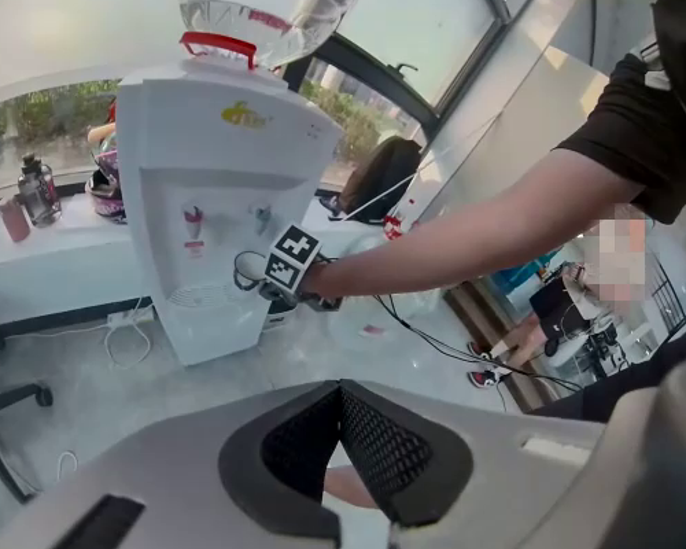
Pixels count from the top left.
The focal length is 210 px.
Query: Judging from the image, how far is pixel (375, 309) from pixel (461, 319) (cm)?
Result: 127.0 cm
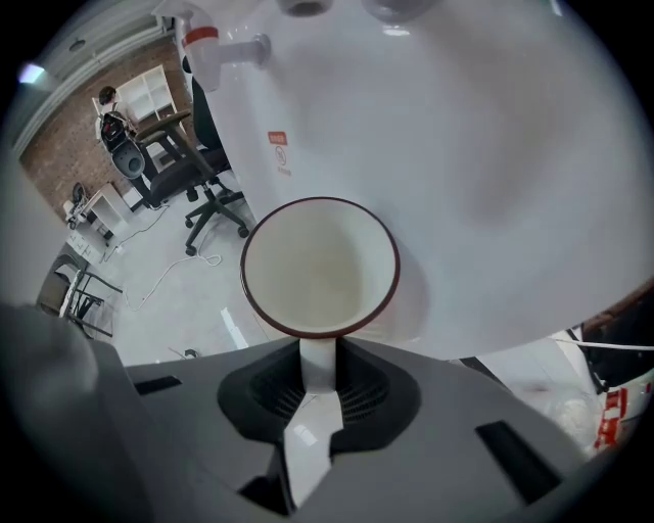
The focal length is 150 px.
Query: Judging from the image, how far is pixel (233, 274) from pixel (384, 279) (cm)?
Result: 84.5 cm
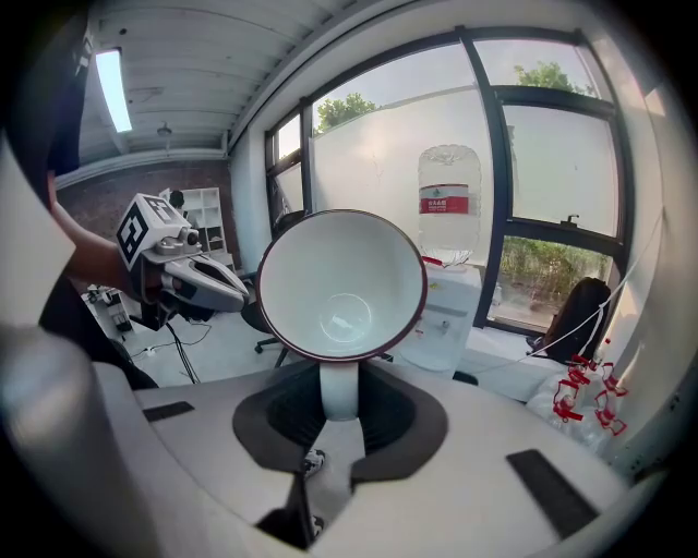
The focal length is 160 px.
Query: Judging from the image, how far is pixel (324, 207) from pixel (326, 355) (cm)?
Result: 183.8 cm
